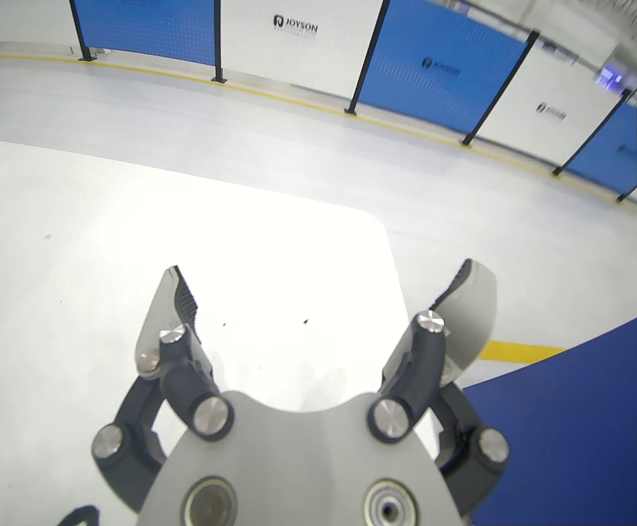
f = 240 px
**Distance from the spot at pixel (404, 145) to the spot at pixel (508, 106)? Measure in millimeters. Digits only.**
1240

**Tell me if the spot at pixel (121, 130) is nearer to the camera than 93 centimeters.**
No.

